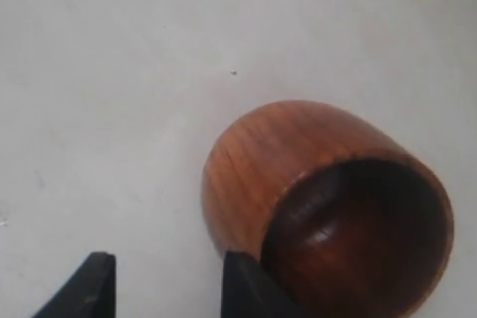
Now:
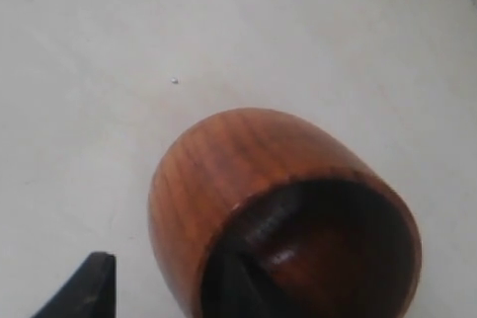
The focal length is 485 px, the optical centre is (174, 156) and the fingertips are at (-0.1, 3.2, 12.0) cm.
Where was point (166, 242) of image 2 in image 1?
[227, 209]
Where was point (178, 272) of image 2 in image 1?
[241, 234]
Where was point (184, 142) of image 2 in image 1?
[244, 124]
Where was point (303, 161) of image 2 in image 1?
[362, 142]
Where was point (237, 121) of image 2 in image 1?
[295, 109]
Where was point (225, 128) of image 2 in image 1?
[285, 114]
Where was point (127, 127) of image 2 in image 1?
[186, 110]
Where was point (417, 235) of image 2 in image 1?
[451, 218]
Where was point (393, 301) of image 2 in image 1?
[422, 280]
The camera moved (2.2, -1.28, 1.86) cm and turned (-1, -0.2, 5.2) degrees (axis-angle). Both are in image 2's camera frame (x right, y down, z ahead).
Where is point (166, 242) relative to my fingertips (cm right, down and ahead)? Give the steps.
Same point in image 1: (227, 209)
Lens distortion: small
Corrected for the turn = (227, 209) rotated by (1, 0.2, -5.2) degrees = (233, 195)
Parallax in x = 233 − 166 = 67 px
Pixels from centre = 233 − 174 = 59 px
Depth = (focal length × move right − pixels from centre × move ahead) ÷ parallax = (485 × 2.2 − 59 × 1.86) ÷ 67 = (1067 − 109.74) ÷ 67 = 957.26 ÷ 67 = 14.3 cm
Right of the camera = (x − centre x) × depth ÷ focal length = (166 − 174) × 14.3 ÷ 485 = -0.2 cm
Down from the camera = (y − centre y) × depth ÷ focal length = (242 − 156) × 14.3 ÷ 485 = 2.5 cm
From the fingertips = (right, down, depth) − fingertips = (-0.2, 2.5, 14.3) − (-0.1, 3.2, 12.0) = (-0.1, -0.7, 2.3) cm
Between the fingers? no
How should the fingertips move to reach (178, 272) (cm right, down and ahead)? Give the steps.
Same point in image 1: (241, 234)
Lens distortion: small
Corrected for the turn = (241, 234) rotated by (1, 0.2, -5.2) degrees = (249, 219)
Parallax in x = 249 − 178 = 71 px
Pixels from centre = 249 − 174 = 75 px
Depth = (focal length × move right − pixels from centre × move ahead) ÷ parallax = (485 × 2.2 − 75 × 1.86) ÷ 71 = (1067 − 139.5) ÷ 71 = 927.5 ÷ 71 = 13.1 cm
Right of the camera = (x − centre x) × depth ÷ focal length = (178 − 174) × 13.1 ÷ 485 = 0.1 cm
Down from the camera = (y − centre y) × depth ÷ focal length = (272 − 156) × 13.1 ÷ 485 = 3.1 cm
From the fingertips = (right, down, depth) − fingertips = (0.1, 3.1, 13.1) − (-0.1, 3.2, 12.0) = (0.2, -0.1, 1.1) cm
Between the fingers? maybe
